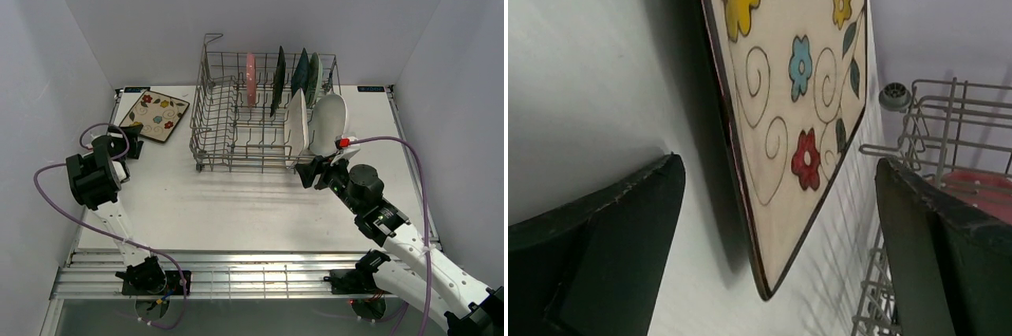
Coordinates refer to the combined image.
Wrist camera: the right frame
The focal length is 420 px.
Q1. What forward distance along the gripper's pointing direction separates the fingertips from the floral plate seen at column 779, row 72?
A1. Roughly 68 millimetres

